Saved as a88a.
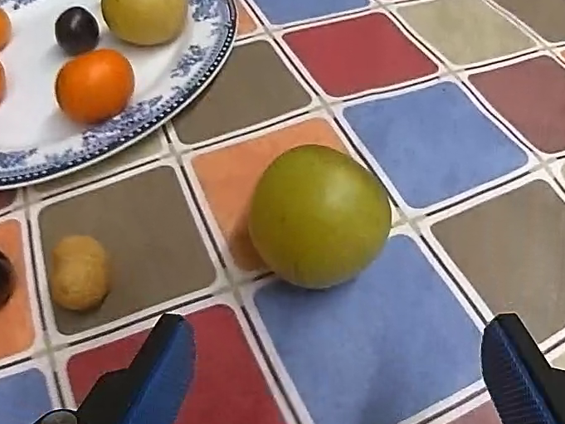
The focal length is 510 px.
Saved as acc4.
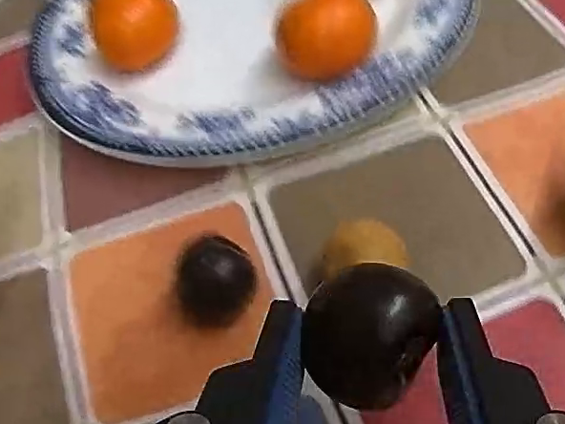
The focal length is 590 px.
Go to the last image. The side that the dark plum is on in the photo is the right.
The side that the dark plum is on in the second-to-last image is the left.
